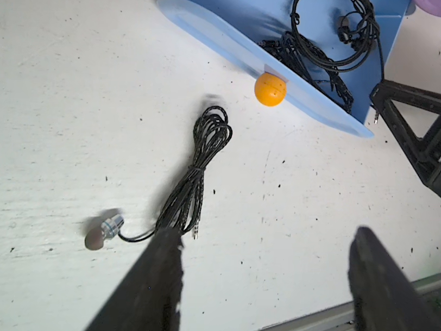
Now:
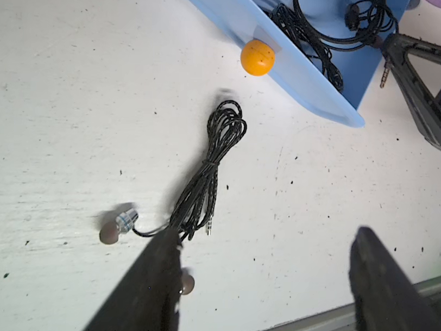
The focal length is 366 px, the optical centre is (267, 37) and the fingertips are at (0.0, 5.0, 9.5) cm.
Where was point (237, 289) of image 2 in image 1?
[224, 293]
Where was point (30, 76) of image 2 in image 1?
[14, 85]
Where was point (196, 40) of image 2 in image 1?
[183, 47]
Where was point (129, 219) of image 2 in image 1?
[115, 225]
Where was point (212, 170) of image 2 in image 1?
[198, 175]
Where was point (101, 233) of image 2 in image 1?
[86, 239]
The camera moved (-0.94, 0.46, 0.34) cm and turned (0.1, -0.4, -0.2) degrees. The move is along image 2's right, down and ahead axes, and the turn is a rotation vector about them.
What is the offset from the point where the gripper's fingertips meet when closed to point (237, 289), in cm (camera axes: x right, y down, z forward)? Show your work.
In image 1: (224, 293)
Lens distortion: small
With the camera's turn undone = (224, 293) rotated by (-0.1, 0.4, 0.2) degrees = (226, 294)
Parallax in x = 226 - 237 = -11 px
Pixels from centre = 226 - 267 = -41 px
Depth = (focal length * move right - pixels from centre * move ahead) / parallax = (366 * (-0.94) - (-41) * 0.34) / (-11) = (-344.04 - (-13.94)) / (-11) = -330.1 / (-11) = 30.0 cm
Right of the camera ~ -2.5 cm
Down from the camera ~ 19.4 cm
From the fingertips = (right, down, depth) - fingertips = (-2.5, 19.4, 30.0) - (0.0, 5.0, 9.5) = (-2.5, 14.4, 20.5) cm
If I closed now, would that point be between the fingertips? no
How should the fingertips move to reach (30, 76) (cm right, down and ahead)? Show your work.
In image 1: (14, 85)
Lens distortion: small
With the camera's turn undone = (14, 85) rotated by (-0.1, 0.4, 0.2) degrees = (18, 85)
Parallax in x = 18 - 30 = -12 px
Pixels from centre = 18 - 267 = -249 px
Depth = (focal length * move right - pixels from centre * move ahead) / parallax = (366 * (-0.94) - (-249) * 0.34) / (-12) = (-344.04 - (-84.66)) / (-12) = -259.38 / (-12) = 21.6 cm
Right of the camera = (x - centre x) * depth / focal length = (30 - 267) * 21.6 / 366 = -14.0 cm
Down from the camera = (y - centre y) * depth / focal length = (76 - 37) * 21.6 / 366 = 2.3 cm
From the fingertips = (right, down, depth) - fingertips = (-14.0, 2.3, 21.6) - (0.0, 5.0, 9.5) = (-14.0, -2.7, 12.1) cm
If I closed now, would that point be between the fingertips? no
